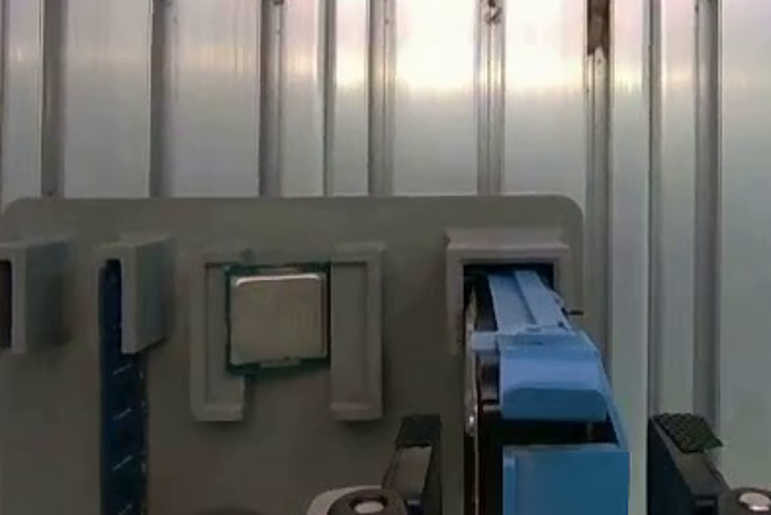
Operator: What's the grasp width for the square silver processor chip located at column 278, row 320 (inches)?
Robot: 1.3 in
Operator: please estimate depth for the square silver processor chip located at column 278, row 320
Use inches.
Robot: 10.4 in
